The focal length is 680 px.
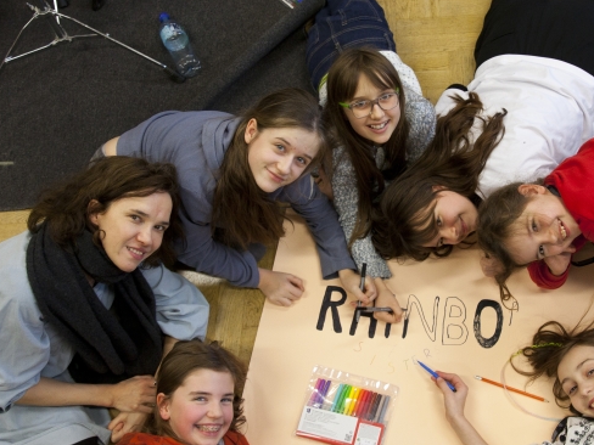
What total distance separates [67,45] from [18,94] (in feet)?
0.80

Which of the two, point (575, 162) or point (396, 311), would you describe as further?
point (396, 311)

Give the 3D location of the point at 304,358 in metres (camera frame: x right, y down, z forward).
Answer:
(0.02, 0.36, 1.78)

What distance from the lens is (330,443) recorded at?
166cm

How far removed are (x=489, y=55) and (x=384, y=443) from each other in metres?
1.15

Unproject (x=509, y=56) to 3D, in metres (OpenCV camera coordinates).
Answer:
(0.59, -0.47, 1.83)

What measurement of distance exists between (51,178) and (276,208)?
2.95 ft

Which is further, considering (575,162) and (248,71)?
(248,71)

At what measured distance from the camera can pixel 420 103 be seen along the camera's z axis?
1762 mm

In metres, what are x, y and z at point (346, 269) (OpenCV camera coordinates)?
(0.14, 0.13, 1.85)

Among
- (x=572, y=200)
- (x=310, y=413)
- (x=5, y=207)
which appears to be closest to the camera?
(x=572, y=200)

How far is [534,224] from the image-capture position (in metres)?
1.39

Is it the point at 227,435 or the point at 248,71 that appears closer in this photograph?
the point at 227,435

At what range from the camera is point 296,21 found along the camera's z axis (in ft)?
7.49

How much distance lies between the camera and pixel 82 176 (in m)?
1.54

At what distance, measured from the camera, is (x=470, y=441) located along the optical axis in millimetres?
1556

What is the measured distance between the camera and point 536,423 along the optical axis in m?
1.59

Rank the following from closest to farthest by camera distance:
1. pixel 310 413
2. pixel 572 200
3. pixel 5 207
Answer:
pixel 572 200 → pixel 310 413 → pixel 5 207

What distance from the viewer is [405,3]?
2.39 m

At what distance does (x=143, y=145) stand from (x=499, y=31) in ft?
3.55

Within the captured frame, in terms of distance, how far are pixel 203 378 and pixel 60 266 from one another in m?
0.39

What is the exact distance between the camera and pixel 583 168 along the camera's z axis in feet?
4.61

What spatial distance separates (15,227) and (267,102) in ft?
3.47
